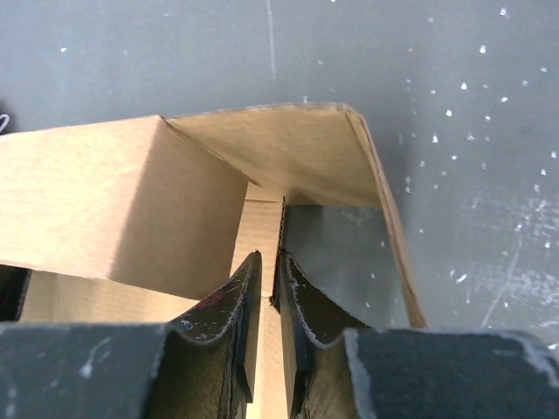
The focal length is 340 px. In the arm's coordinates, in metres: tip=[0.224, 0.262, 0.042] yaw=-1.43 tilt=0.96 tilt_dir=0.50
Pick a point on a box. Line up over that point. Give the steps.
Box: at (133, 216)
Spot straight below the gripper: (270, 258)
Offset right in the picture ≈ -0.006 m
Offset up in the picture ≈ 0.018 m
Picture right, in the arm's axes = (cos(yaw), sin(yaw)) = (cos(-1.43), sin(-1.43)) = (0.140, -0.990)
Picture up, in the arm's axes = (-sin(yaw), cos(yaw)) = (0.990, 0.140)
Move = offset right × picture right + offset up × picture up = -0.006 × (0.140, -0.990) + 0.018 × (0.990, 0.140) = (0.017, 0.008) m
New position = tip + move = (0.224, 0.262) + (0.017, 0.008) = (0.241, 0.270) m
Distance to move = √(0.017² + 0.008²) = 0.019 m
Already lined up (within 0.02 m)? 0.019 < 0.02, so yes
